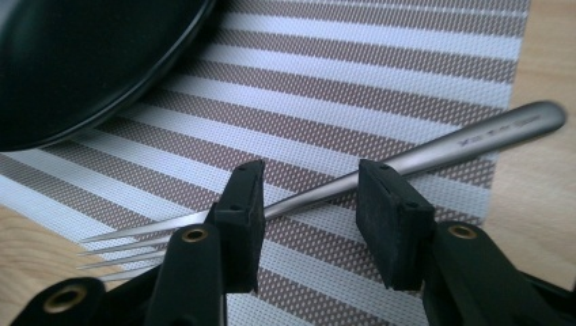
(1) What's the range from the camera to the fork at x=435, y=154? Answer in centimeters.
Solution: 11.4 cm
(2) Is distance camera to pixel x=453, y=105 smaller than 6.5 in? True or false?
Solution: true
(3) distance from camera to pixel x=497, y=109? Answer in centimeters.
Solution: 11.6 cm
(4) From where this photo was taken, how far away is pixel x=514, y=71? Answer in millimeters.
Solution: 119 mm
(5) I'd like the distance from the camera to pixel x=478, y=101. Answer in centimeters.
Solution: 11.9 cm
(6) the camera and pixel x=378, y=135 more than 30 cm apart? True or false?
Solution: false
